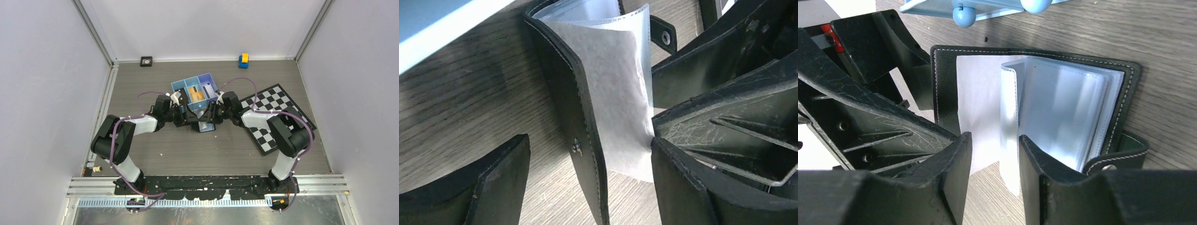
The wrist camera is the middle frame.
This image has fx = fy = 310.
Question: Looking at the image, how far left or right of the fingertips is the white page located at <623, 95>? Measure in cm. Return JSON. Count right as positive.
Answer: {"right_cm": 1.6}

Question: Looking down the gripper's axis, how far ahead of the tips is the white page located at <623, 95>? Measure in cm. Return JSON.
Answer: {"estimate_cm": 0.8}

